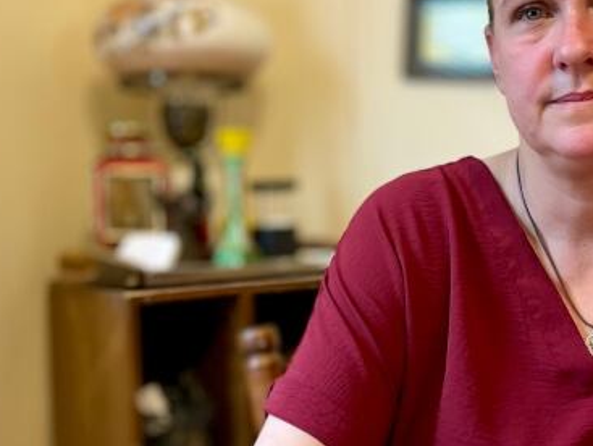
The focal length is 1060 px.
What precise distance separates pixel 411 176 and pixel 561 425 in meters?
0.33

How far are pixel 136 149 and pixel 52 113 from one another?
0.62 feet

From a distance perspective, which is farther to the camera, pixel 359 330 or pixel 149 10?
pixel 149 10

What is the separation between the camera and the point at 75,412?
2.12 m

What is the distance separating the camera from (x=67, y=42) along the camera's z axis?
2.30 m

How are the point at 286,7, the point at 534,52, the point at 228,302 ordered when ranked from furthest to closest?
the point at 286,7
the point at 228,302
the point at 534,52

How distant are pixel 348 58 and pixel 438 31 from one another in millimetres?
227

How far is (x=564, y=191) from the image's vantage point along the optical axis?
3.59 feet

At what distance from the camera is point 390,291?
1.10m

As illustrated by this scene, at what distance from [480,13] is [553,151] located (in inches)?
51.5

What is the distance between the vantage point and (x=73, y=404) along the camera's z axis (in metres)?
2.13

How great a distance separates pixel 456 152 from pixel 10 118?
36.6 inches

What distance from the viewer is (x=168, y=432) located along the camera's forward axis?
2027 mm

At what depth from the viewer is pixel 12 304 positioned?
2.14 meters

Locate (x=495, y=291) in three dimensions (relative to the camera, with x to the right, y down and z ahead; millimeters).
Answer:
(207, 71, 1092)

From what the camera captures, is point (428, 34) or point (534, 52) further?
point (428, 34)

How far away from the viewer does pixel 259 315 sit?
7.19 feet

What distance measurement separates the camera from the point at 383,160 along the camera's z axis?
2412mm

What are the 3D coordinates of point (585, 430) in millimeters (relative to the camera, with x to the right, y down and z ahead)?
(282, 203, 1009)

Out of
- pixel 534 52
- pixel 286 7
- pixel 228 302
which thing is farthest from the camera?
pixel 286 7

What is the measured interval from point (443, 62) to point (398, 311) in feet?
4.35

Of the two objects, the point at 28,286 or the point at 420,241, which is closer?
the point at 420,241

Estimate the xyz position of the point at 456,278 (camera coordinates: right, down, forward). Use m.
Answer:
(0.17, 0.06, 1.09)
